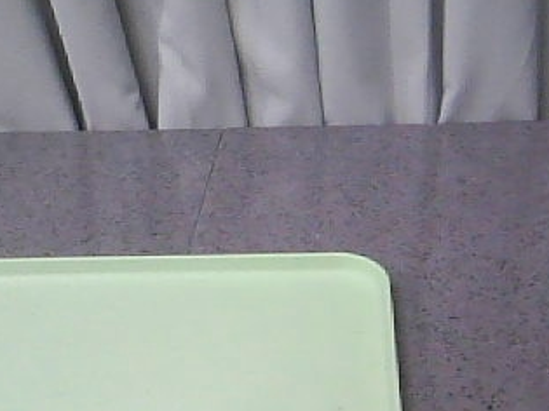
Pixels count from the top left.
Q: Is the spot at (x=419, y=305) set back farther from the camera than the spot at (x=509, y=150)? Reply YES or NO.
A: NO
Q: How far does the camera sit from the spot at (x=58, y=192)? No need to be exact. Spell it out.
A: Sixty-nine centimetres
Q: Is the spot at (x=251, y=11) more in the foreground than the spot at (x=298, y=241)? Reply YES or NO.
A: NO
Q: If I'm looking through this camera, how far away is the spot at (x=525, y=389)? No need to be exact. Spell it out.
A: Forty-six centimetres
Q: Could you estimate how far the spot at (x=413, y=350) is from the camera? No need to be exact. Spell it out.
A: Forty-nine centimetres
